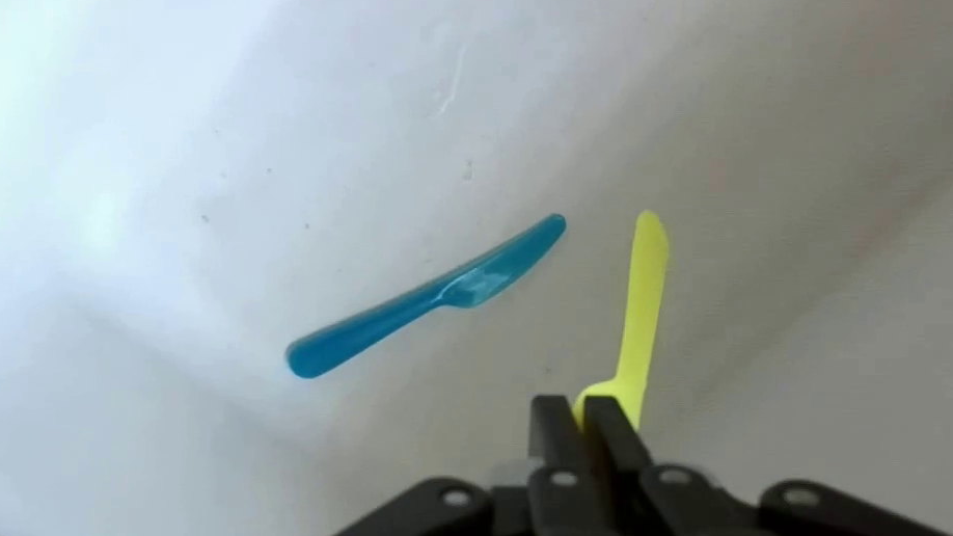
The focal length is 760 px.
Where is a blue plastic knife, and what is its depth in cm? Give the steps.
Position in the image: (480, 279)
Endpoints: (291, 370), (558, 238)
Size in pixels = sqrt((558 - 291)^2 + (370 - 238)^2) = 298 px
Actual size ≈ 16.9 cm
Distance from the camera = focal length * actual size / size in pixels = 760 * 16.9 / 298 = 43.1 cm
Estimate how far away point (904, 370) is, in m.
0.44
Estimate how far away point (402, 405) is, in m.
0.46
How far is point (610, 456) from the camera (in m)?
0.14
